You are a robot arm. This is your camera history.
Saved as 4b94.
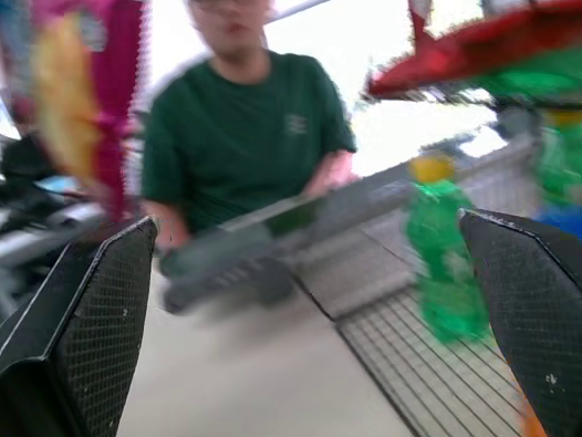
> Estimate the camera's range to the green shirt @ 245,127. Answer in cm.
85.3
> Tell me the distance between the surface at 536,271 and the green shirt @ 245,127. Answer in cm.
81.1
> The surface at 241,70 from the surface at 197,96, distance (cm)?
10.1
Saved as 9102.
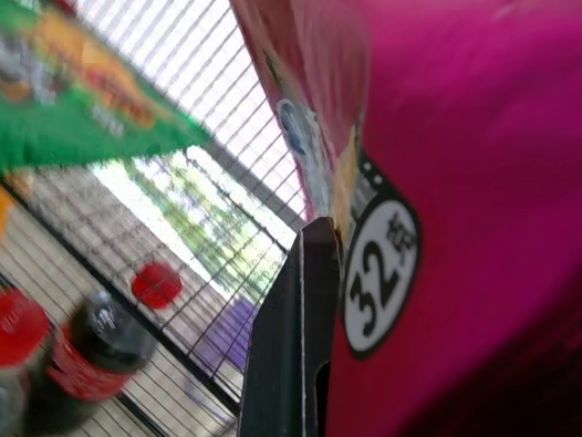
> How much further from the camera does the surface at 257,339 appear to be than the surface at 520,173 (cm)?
2.6
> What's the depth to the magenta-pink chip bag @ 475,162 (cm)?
5.0
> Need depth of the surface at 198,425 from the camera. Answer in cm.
42.1
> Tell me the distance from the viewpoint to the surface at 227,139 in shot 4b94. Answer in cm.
85.0
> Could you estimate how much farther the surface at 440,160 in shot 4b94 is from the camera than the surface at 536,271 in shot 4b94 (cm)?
25.2
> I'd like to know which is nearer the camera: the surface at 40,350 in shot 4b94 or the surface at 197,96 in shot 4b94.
surface at 40,350 in shot 4b94
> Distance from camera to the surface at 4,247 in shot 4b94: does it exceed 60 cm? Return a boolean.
true
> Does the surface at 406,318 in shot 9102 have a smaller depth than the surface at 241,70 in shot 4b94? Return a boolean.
true
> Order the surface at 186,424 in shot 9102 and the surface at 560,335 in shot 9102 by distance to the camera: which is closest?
surface at 560,335 in shot 9102
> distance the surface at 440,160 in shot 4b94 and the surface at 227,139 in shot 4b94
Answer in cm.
58.4
